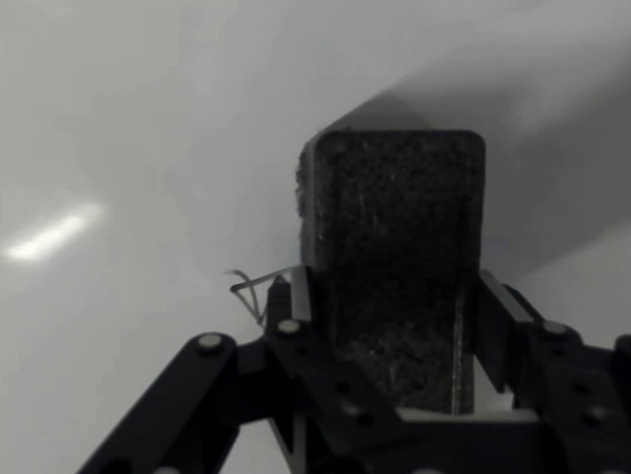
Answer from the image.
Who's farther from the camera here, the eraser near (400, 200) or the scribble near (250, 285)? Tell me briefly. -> The scribble is further away.
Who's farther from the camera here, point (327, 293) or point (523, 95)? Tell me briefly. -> Point (523, 95) is further away.
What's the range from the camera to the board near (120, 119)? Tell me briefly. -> The board near (120, 119) sits about 18.2 centimetres away.
